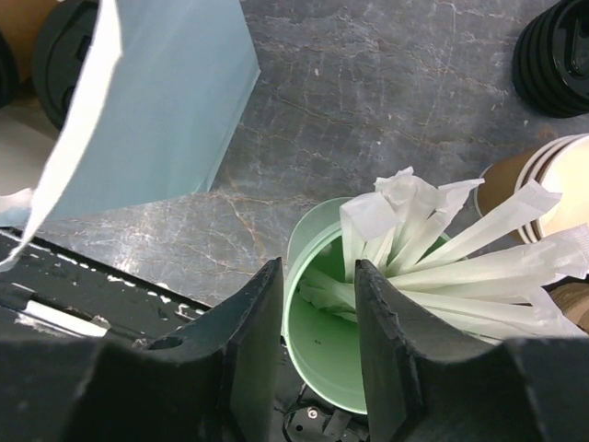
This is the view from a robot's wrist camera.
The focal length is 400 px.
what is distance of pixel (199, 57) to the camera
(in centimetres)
about 18.5cm
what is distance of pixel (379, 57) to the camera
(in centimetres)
about 33.4cm
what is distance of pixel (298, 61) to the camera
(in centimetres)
about 33.5cm
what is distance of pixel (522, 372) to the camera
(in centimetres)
about 3.1cm
